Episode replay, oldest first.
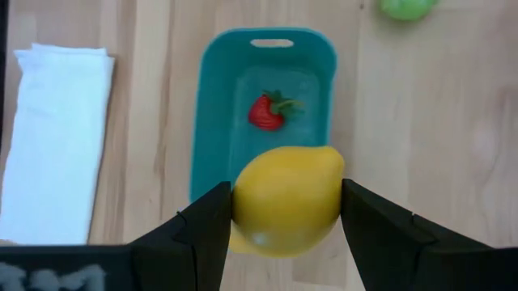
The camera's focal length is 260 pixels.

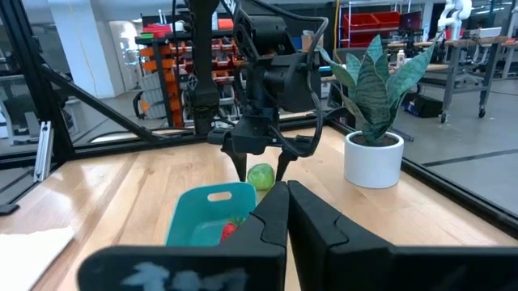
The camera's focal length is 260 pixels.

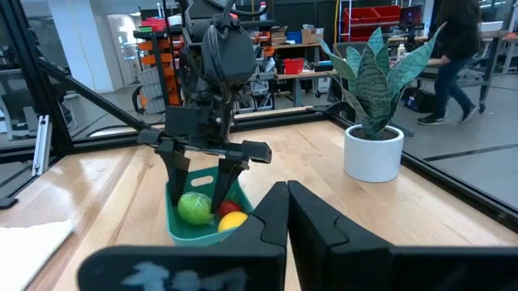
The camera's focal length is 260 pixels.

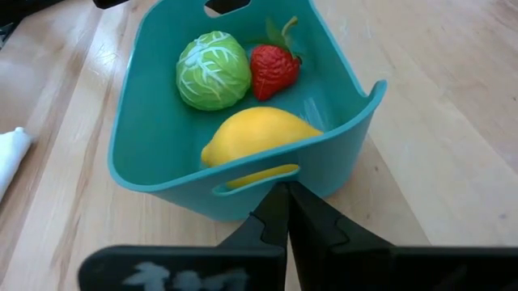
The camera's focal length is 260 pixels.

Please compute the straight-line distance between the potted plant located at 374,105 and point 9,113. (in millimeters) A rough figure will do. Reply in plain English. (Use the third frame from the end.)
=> The 3D distance between the potted plant located at 374,105 and point 9,113 comes to 3405 mm.
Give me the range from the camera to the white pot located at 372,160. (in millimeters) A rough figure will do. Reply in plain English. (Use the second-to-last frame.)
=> The camera is separated from the white pot located at 372,160 by 427 mm.
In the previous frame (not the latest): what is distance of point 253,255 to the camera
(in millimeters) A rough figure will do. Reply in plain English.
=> From where the picture was taken, point 253,255 is about 35 mm away.
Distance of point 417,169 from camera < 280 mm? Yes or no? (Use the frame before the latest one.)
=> No.
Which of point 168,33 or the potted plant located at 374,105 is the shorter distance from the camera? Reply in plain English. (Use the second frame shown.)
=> Point 168,33 and the potted plant located at 374,105 differ in depth, and the closer of them is the potted plant located at 374,105.
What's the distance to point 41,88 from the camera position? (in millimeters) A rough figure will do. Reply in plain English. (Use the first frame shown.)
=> The camera's distance to point 41,88 comes out to 298 mm.
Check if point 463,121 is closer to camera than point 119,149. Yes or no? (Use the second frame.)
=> No.
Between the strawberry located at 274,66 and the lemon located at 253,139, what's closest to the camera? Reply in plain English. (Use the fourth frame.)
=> Weighing the strawberry located at 274,66 against the lemon located at 253,139 for camera distance, the nearer is the lemon.
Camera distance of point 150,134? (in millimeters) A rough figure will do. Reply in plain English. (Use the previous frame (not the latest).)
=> From the look of it, point 150,134 is 352 mm from the camera.
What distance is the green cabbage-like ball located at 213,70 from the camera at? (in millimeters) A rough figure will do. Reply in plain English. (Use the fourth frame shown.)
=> The range from the camera to the green cabbage-like ball located at 213,70 is 153 mm.
